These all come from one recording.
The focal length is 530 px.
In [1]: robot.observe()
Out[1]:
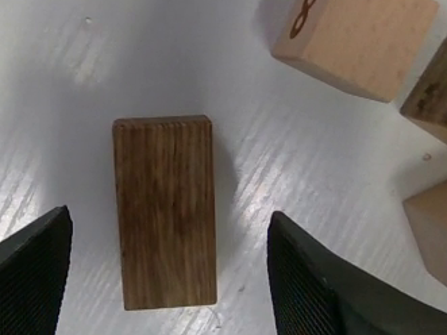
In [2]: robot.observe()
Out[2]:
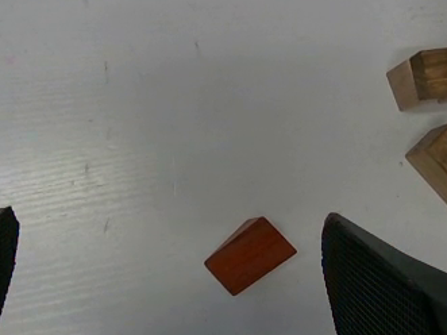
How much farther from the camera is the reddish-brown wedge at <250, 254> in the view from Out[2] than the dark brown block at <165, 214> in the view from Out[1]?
165 mm
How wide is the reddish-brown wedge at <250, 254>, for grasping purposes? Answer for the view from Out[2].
32 mm
